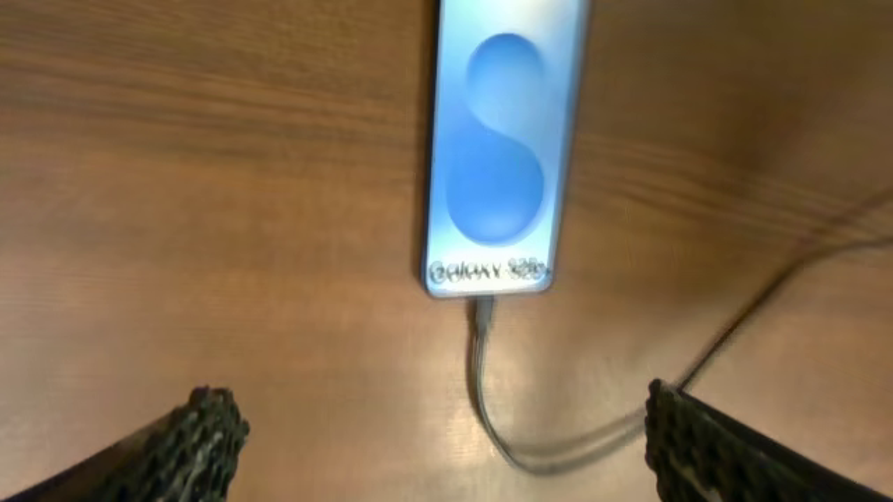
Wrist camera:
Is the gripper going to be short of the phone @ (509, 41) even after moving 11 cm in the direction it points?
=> Yes.
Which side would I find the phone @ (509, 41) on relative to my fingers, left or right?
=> Right.
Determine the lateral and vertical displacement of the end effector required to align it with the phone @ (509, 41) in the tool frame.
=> 3.0 cm to the right, then 6.8 cm up.
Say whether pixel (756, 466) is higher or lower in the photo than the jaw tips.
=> Lower.
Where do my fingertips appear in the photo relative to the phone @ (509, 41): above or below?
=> Below.
